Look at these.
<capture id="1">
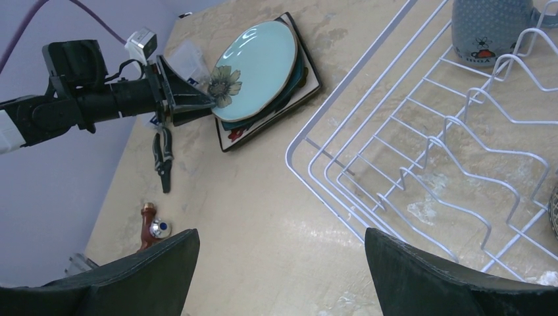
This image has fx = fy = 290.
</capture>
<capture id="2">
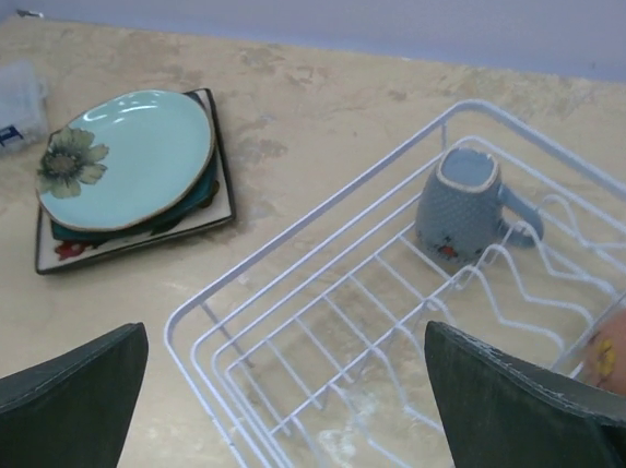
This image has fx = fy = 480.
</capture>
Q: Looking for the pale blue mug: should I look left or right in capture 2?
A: right
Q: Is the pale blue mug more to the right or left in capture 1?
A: right
